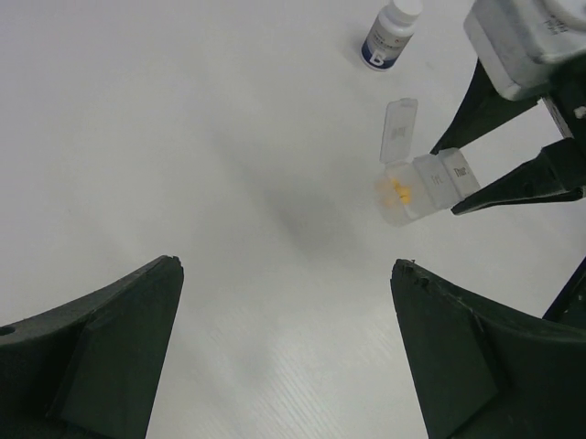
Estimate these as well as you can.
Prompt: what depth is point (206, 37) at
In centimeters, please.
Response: Approximately 44.3 cm.

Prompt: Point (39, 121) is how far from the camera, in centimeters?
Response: I'd say 36.2 cm.

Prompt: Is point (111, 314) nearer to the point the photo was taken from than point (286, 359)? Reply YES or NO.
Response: YES.

